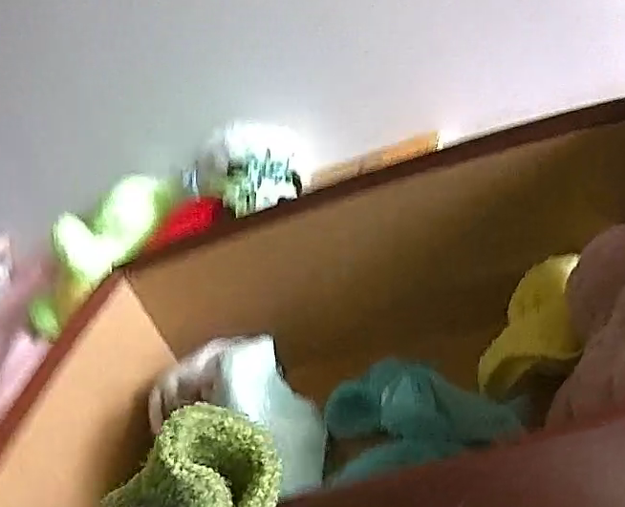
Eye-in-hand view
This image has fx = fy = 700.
Work out how far the spot at 395,341 is from the camera's viewpoint. Answer in centimeters. No need to be exact. Just the number.
=> 41
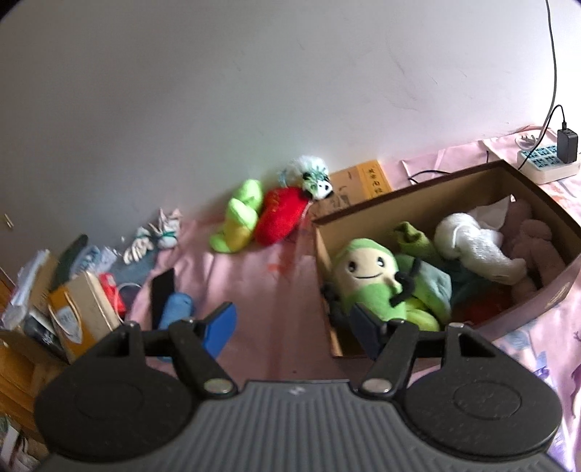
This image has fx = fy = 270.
Work out how far the spot at 113,309 is from the camera's viewpoint. Answer in centimeters. No need to be exact. Just the number.
=> 54
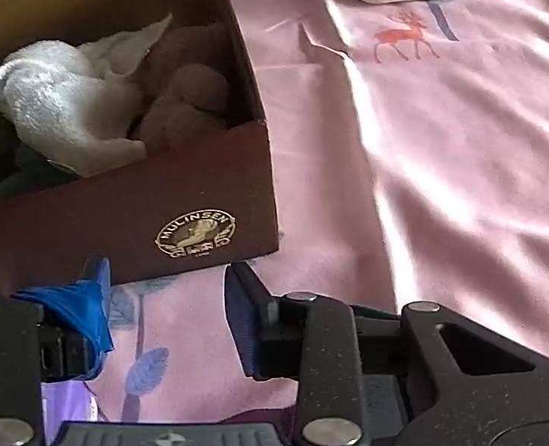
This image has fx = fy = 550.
Work out how far the spot at 512,295 is from the camera's viewpoint. Answer in centimeters. No need to be exact. Just the number.
=> 31
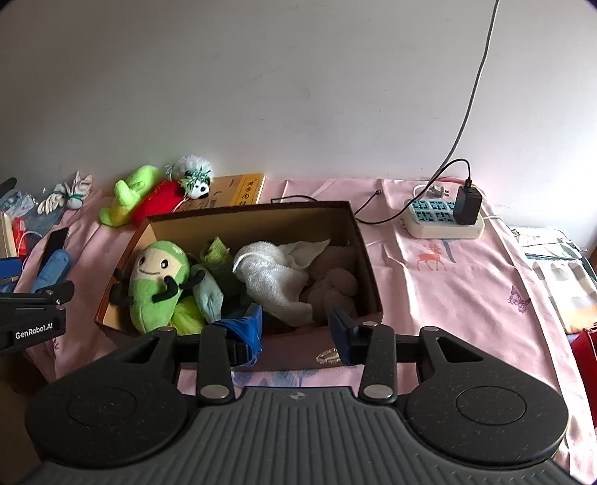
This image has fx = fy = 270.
Work out how far the spot at 198,203 is from the camera's viewpoint. Answer in centimeters. No need to be exact. Just the number.
=> 59
